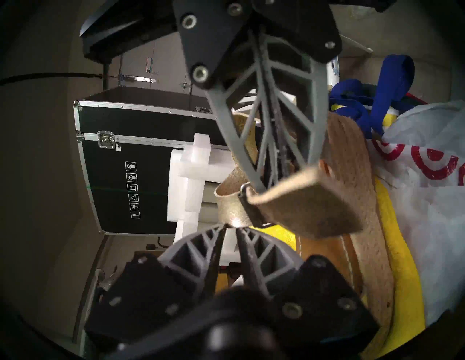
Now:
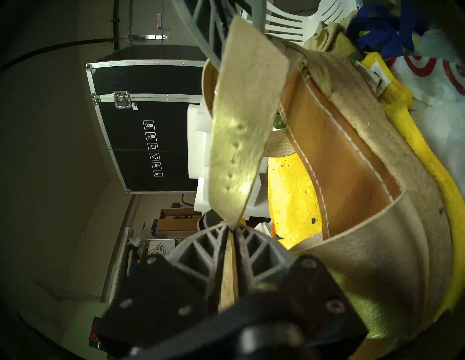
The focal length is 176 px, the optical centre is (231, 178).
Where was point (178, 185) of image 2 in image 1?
[154, 228]
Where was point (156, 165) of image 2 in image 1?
[134, 206]
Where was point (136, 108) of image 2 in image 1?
[119, 149]
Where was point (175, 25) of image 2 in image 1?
[163, 70]
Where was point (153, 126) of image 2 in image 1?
[135, 167]
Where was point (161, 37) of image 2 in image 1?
[149, 80]
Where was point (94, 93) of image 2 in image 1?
[78, 130]
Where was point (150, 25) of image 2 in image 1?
[140, 67]
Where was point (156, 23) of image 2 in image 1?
[146, 66]
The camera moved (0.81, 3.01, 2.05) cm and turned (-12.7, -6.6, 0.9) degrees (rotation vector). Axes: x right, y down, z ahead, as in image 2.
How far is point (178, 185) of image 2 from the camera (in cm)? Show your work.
Same point in image 1: (154, 228)
Lens distortion: small
With the camera's turn undone = (154, 228) rotated by (12.7, 6.6, -0.9) degrees = (180, 187)
Disparity in x = 180 - 178 = 2 px, too small to triangulate
Depth by eye ≈ 147.2 cm
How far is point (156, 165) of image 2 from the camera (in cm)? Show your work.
Same point in image 1: (134, 206)
Lens distortion: small
With the camera's turn undone = (134, 206) rotated by (12.7, 6.6, -0.9) degrees = (160, 168)
Disparity in x = 160 - 156 = 4 px, too small to triangulate
Depth by eye ≈ 130.3 cm
